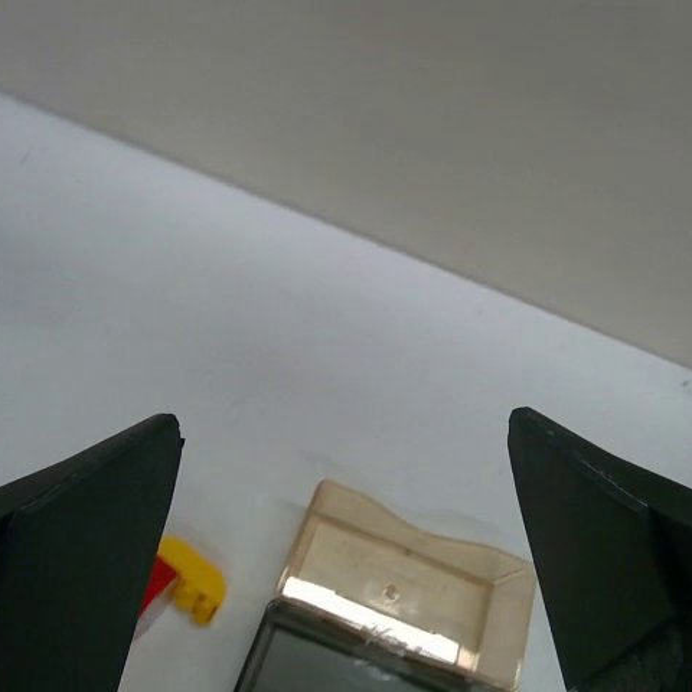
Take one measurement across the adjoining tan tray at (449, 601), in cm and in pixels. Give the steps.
Physical span ~ 17.1 cm
Edge pixels: (297, 538), (527, 631)
Apparent span = sqrt((527 - 297)**2 + (631 - 538)**2) = 248 px
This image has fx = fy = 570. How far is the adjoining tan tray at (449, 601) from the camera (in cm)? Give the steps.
Distance = focal length * physical span / apparent span = 570 * 17.1 / 248 = 39.3 cm
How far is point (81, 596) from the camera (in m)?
0.10
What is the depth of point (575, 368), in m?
0.55
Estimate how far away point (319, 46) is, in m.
0.42
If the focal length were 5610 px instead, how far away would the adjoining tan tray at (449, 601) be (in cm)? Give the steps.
Distance = focal length * physical span / apparent span = 5610 * 17.1 / 248 = 386.8 cm
